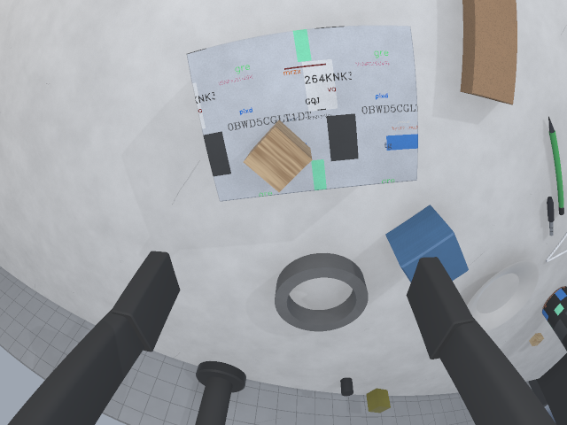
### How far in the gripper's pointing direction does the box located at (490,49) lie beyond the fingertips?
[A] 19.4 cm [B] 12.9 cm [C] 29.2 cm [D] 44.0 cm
[B] 12.9 cm

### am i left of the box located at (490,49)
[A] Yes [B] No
[A] Yes

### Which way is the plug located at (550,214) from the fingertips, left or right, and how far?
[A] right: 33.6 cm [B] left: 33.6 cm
[A] right: 33.6 cm

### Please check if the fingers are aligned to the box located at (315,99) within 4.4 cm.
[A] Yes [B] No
[B] No

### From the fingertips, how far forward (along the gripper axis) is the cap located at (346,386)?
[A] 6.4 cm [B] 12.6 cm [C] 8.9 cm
[B] 12.6 cm

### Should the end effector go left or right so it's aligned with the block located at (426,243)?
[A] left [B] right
[B] right

